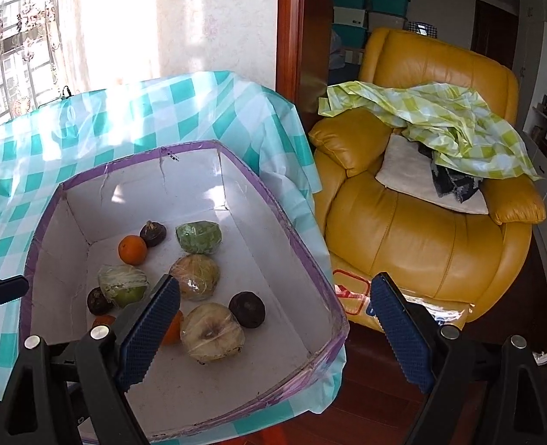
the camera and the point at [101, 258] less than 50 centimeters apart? yes
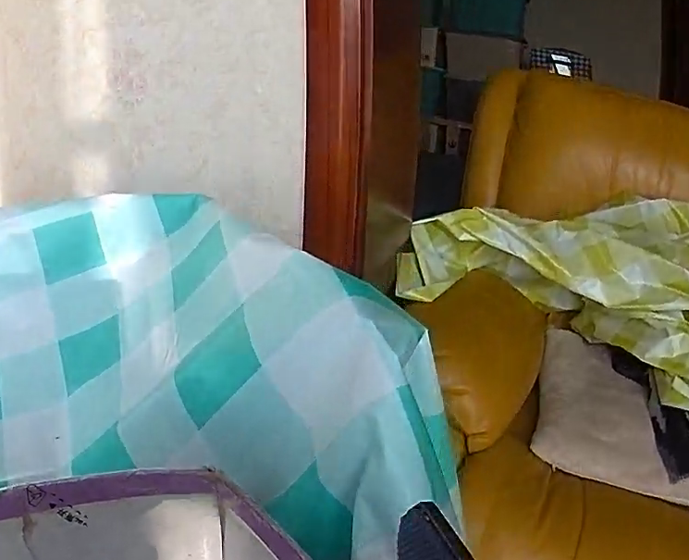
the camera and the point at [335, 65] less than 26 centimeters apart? no
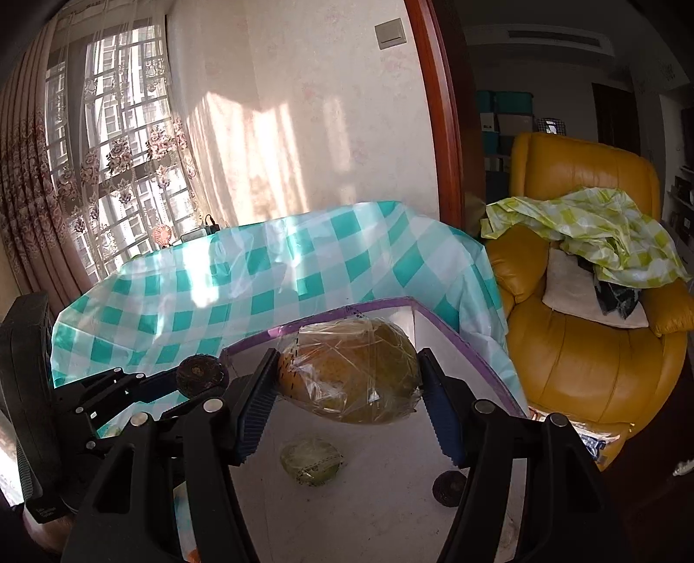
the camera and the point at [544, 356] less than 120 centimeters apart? yes
